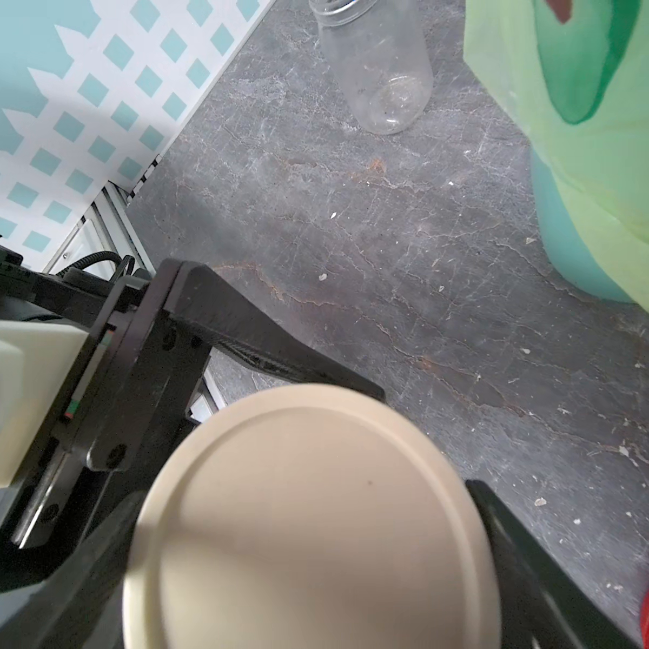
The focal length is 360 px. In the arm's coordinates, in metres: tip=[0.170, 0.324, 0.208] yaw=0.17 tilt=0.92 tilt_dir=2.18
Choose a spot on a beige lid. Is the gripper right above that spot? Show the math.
Beige lid: at (312, 537)
Where the gripper would land: (300, 521)
Offset right in the picture ~ 0.008 m
Offset up in the picture ~ -0.001 m
Picture right, in the arm's axes = (cos(yaw), sin(yaw)) = (cos(0.17), sin(0.17)) = (0.986, 0.169)
Picture up, in the arm's axes = (-sin(yaw), cos(yaw)) = (-0.169, 0.986)
Move = offset right * picture right + offset up * picture up = 0.008 * (0.986, 0.169) + (-0.001) * (-0.169, 0.986) = (0.008, 0.000) m
New position = tip + move = (0.170, 0.324) + (0.008, 0.000) = (0.178, 0.324) m
Distance to move = sqrt(0.008**2 + 0.000**2) = 0.008 m
Lined up (within 0.02 m)? 0.008 < 0.02, so yes
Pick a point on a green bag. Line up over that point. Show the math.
Green bag: at (582, 77)
Where the gripper would land: (300, 521)
Offset right in the picture ~ 0.080 m
Offset up in the picture ~ 0.100 m
Picture right, in the arm's axes = (cos(yaw), sin(yaw)) = (cos(0.17), sin(0.17)) = (0.986, 0.169)
Picture up, in the arm's axes = (-sin(yaw), cos(yaw)) = (-0.169, 0.986)
Move = offset right * picture right + offset up * picture up = 0.080 * (0.986, 0.169) + 0.100 * (-0.169, 0.986) = (0.062, 0.112) m
New position = tip + move = (0.170, 0.324) + (0.062, 0.112) = (0.232, 0.436) m
Distance to move = sqrt(0.062**2 + 0.112**2) = 0.128 m
Lined up already (within 0.02 m)? 0.128 >= 0.02, so no
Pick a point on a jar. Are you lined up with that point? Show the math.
Jar: at (373, 41)
Where the gripper would land: (300, 521)
Offset right in the picture ~ 0.005 m
Offset up in the picture ~ 0.280 m
Picture right, in the arm's axes = (cos(yaw), sin(yaw)) = (cos(0.17), sin(0.17)) = (0.986, 0.169)
Picture up, in the arm's axes = (-sin(yaw), cos(yaw)) = (-0.169, 0.986)
Move = offset right * picture right + offset up * picture up = 0.005 * (0.986, 0.169) + 0.280 * (-0.169, 0.986) = (-0.042, 0.277) m
New position = tip + move = (0.170, 0.324) + (-0.042, 0.277) = (0.128, 0.601) m
Distance to move = sqrt((-0.042)**2 + 0.277**2) = 0.280 m
Lined up (within 0.02 m)? 0.280 >= 0.02, so no
